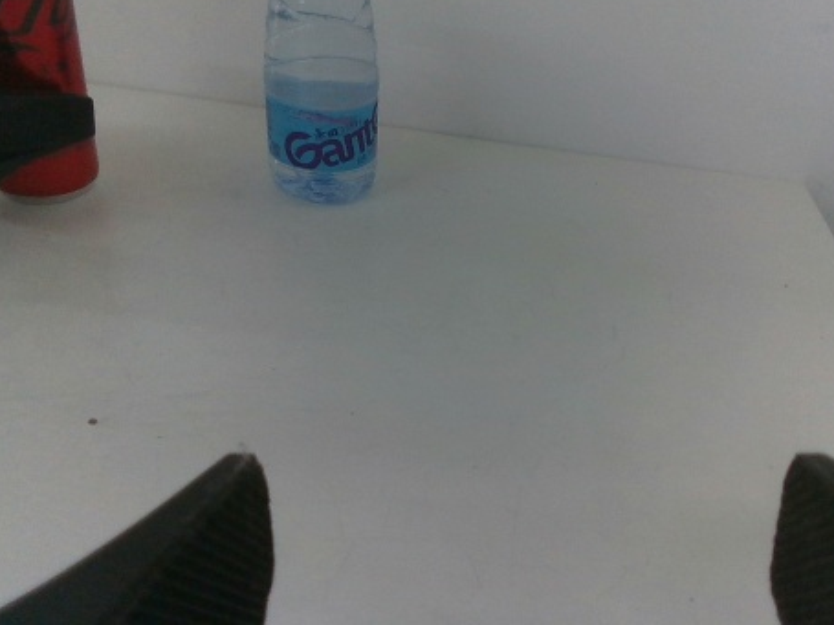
Q1. How far ahead of your fingertips is the red soda can, counting only the way the gripper faces (cm)? Round it. Use a full sentence.
A1. The red soda can lies ahead of the gripper tips, along the gripper axis, by 33 cm.

Q2. How far ahead of your fingertips is the bottle seen at 319,26, counting only the way the gripper faces (cm)? Round it. Use a full sentence.
A2. The bottle seen at 319,26 lies ahead of the gripper tips, along the gripper axis, by 38 cm.

Q3. sideways move needed to align with the bottle seen at 319,26 (cm)? Round it. Use a full sentence.
A3. In the left-right direction, the bottle seen at 319,26 is displaced from the claw by 10 cm to the left.

Q4. To aim at the red soda can, where should the TCP go, across and up or down (cm)? Round it. Use a full sentence.
A4. In the wrist camera view, aligning the jaws with the red soda can takes a move of 24 cm to the left and 6 cm up.

Q5. How far is the bottle seen at 319,26 displaced vertically from the end effector's aim, in the end effector frame (cm)? Round it. Use a full sentence.
A5. In the gripper frame, the bottle seen at 319,26's up/down displacement from the approach line is 5 cm up.

